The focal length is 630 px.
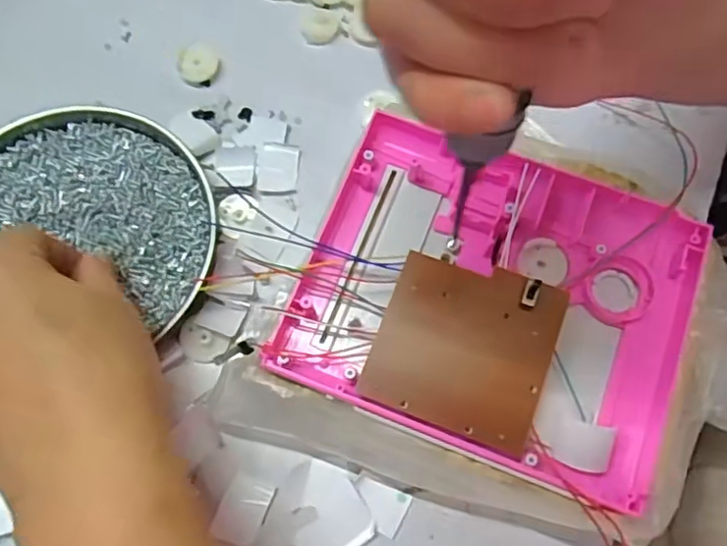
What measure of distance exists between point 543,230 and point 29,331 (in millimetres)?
216

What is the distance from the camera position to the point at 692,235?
0.283 metres

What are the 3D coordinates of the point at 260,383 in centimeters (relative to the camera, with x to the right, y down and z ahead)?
(-4.4, 4.7, 27.1)

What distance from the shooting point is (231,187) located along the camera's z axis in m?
0.327

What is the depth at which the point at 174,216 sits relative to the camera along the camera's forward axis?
0.307 metres

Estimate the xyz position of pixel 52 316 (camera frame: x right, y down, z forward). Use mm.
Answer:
(-108, 15, 218)

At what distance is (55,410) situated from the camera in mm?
200

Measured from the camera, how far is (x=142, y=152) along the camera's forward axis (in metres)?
0.317

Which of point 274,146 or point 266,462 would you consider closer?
point 266,462

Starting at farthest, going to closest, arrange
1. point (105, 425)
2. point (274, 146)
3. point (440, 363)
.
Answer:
1. point (274, 146)
2. point (440, 363)
3. point (105, 425)

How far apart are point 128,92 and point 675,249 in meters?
0.294

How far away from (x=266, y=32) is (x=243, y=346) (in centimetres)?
19.7

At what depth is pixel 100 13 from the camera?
37.1 cm

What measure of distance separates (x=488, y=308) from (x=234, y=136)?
0.556 feet

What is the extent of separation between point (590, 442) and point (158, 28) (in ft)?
1.039

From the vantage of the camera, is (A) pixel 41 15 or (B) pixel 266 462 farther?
(A) pixel 41 15

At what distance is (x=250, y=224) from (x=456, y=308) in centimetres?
11.7

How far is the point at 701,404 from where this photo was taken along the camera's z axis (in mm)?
273

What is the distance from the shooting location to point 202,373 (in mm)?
301

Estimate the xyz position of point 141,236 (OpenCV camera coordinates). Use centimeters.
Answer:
(-10.8, -1.8, 30.7)

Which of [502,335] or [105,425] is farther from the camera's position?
[502,335]

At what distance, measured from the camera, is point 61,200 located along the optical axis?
0.309 m

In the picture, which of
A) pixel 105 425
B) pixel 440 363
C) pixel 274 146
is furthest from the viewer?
pixel 274 146
